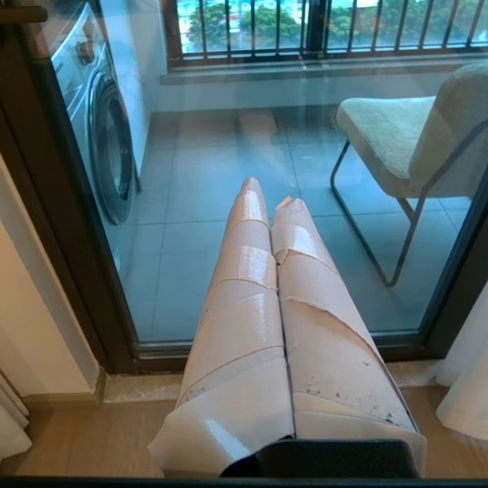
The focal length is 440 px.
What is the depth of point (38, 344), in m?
1.08
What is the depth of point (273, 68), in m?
0.75
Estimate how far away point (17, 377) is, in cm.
119.4
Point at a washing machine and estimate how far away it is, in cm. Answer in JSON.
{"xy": [81, 58], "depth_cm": 72.8}
